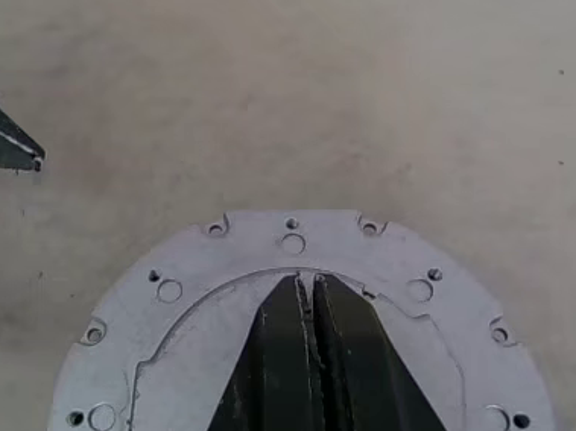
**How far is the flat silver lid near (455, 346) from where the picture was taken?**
around 0.111 m

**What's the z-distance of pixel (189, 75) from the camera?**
around 0.197 m

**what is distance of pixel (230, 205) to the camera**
around 0.170 m

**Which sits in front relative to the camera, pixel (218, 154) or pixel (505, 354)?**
pixel (505, 354)

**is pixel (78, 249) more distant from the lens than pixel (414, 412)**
yes

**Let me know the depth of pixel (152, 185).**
around 0.172 m

